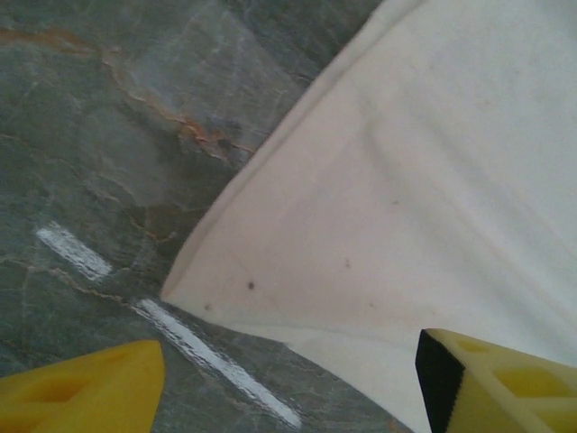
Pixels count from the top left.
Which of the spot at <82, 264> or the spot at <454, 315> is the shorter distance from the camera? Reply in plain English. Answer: That would be the spot at <82, 264>.
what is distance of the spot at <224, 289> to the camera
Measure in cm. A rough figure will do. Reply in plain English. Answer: About 15 centimeters from the camera.
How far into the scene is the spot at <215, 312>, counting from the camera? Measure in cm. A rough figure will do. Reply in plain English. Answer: About 15 centimeters.
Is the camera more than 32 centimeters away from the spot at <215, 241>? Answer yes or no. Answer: No.
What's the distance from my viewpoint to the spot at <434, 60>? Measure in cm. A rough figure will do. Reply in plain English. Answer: The camera is 15 centimeters from the spot at <434, 60>.
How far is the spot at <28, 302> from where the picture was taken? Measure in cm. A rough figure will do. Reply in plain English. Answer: Estimated at 13 centimeters.
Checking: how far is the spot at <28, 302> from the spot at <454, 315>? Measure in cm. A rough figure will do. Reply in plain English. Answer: Just about 18 centimeters.
